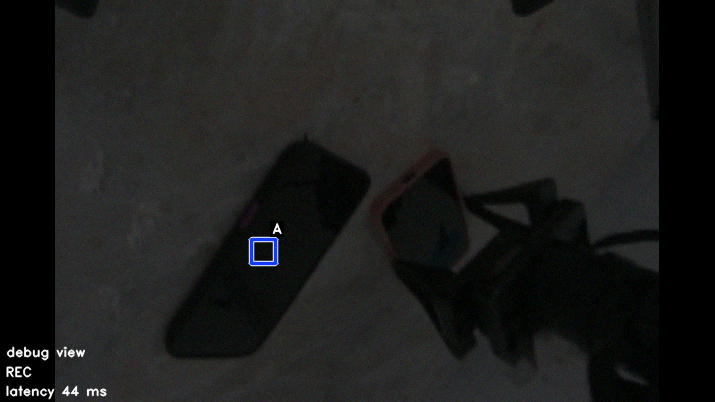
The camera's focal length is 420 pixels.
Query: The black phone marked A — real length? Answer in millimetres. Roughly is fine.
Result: roughly 148 millimeters
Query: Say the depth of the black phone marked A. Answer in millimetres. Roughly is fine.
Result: roughly 244 millimeters
